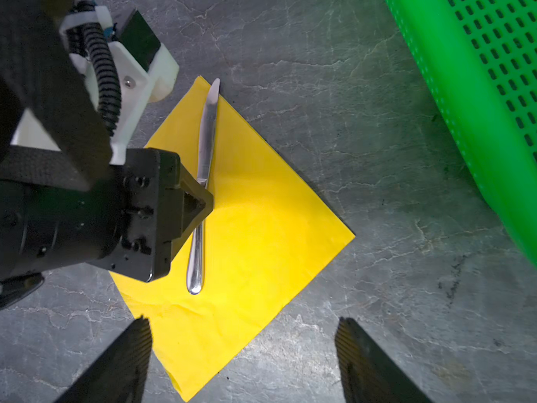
Prompt: Check whether the knife lies right of the TCP.
A. No B. Yes
Response: A. No

Prompt: How far forward must the end effector still travel before its fingertips draw even with the yellow paper napkin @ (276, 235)?
A. 11.6 centimeters B. 5.6 centimeters
Response: A. 11.6 centimeters

Prompt: From this vantage point, how far off is the knife?
A. 25.0 centimeters B. 36.4 centimeters
Response: A. 25.0 centimeters

Prompt: how far left-right is the yellow paper napkin relative to the hand
A. left 3.1 centimeters B. right 3.1 centimeters
Response: B. right 3.1 centimeters

